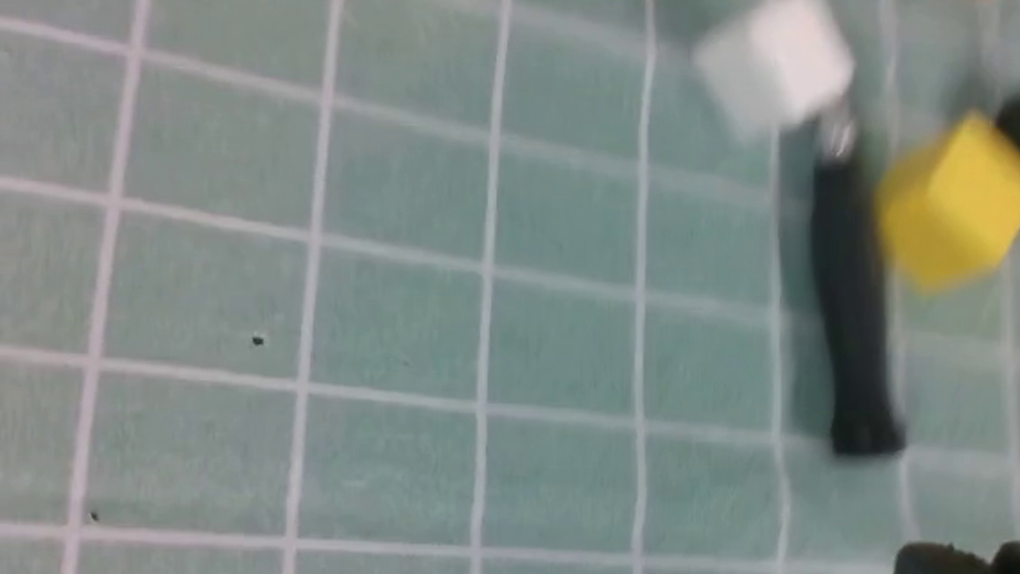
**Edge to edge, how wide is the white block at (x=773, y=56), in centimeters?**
Approximately 4.4cm.

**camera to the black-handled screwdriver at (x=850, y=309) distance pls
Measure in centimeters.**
Its depth is about 33.6cm.

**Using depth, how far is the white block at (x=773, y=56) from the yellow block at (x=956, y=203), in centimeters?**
About 7.7cm apart.

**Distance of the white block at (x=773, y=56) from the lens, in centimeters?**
Around 32.1cm.

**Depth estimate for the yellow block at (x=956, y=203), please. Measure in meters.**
It's about 0.345m away.

